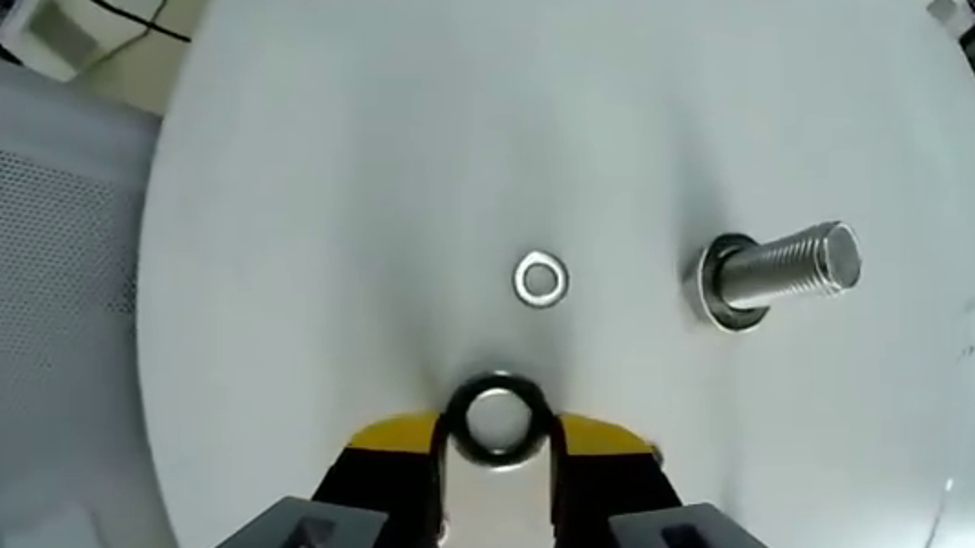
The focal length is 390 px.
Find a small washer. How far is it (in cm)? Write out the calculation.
Position in the image: (535, 260)
Endpoints: (540, 251), (540, 307)
Size in pixels = 307 − 251 = 56 px
Actual size ≈ 1.9 cm
Distance from the camera = focal length × actual size / size in pixels = 390 × 1.9 / 56 = 13.2 cm
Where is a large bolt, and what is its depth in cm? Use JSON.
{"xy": [744, 276], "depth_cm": 9.6}
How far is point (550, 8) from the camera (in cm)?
15.4
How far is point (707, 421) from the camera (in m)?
0.116
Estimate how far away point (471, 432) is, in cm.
12.0
